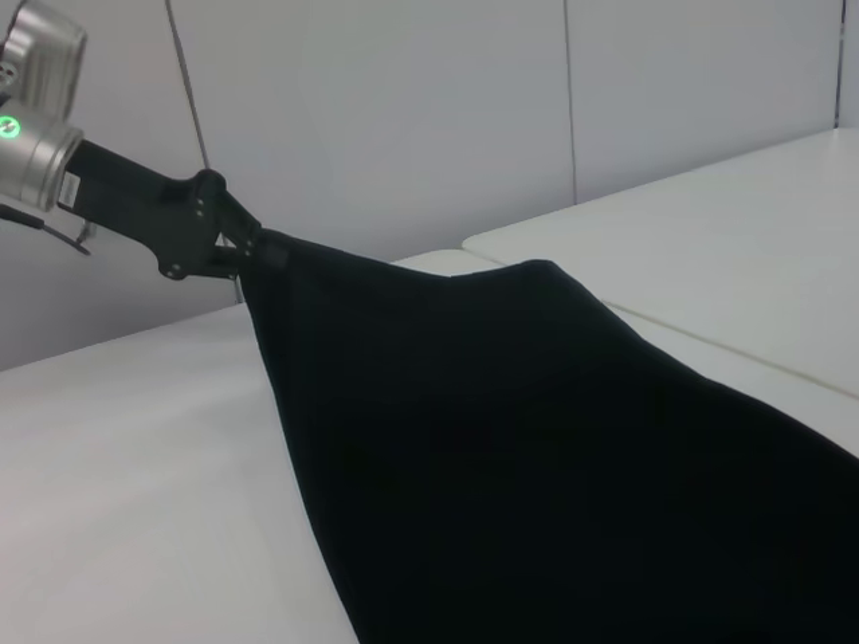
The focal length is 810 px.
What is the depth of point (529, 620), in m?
0.32
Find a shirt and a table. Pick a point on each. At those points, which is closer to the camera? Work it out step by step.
Shirt: at (537, 444), depth ≈ 43.1 cm
Table: at (122, 444), depth ≈ 51.0 cm
Comparison: 43.1 < 51.0
Answer: shirt
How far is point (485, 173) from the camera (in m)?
0.87
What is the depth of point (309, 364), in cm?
53.0
